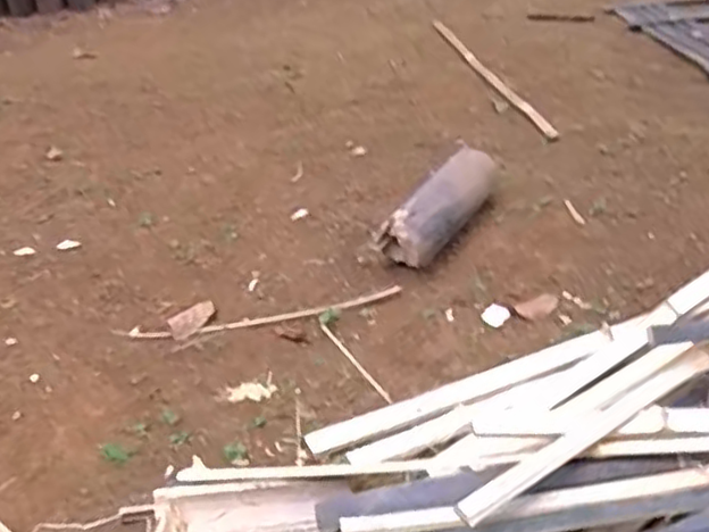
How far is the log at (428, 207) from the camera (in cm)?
146.6
